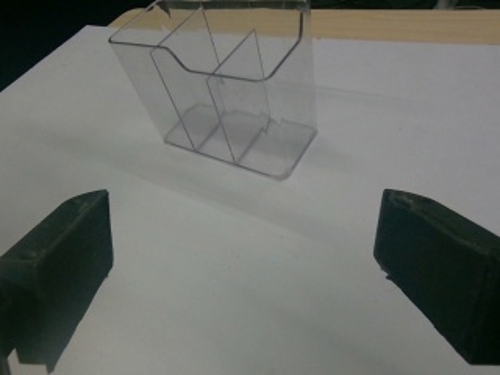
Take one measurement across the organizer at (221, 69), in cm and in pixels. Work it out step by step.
Real span: about 12.9 cm
Opposite edges: (136, 89), (313, 89)
Apparent span = 313 - 136 = 177 px
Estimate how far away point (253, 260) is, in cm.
21.3
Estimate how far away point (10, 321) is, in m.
0.062
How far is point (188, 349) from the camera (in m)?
0.190
